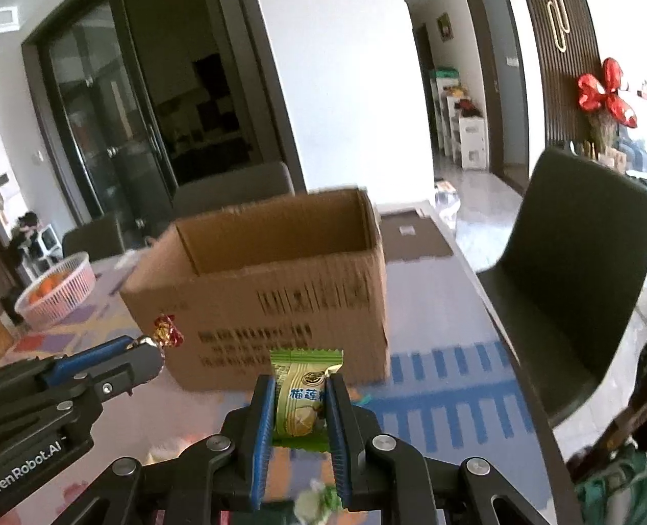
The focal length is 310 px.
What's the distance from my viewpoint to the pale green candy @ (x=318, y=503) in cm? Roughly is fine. The camera is 19 cm from the pale green candy @ (x=318, y=503).
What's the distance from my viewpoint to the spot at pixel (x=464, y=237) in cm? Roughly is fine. The camera is 195 cm from the spot at pixel (x=464, y=237).
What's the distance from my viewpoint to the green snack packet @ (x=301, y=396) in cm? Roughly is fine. The camera is 11 cm from the green snack packet @ (x=301, y=396).
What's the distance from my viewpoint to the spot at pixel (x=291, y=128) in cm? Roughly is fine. The camera is 130 cm from the spot at pixel (x=291, y=128).
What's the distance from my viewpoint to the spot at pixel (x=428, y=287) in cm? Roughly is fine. The camera is 41 cm from the spot at pixel (x=428, y=287).
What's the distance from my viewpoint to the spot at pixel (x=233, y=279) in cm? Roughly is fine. The camera is 22 cm from the spot at pixel (x=233, y=279).
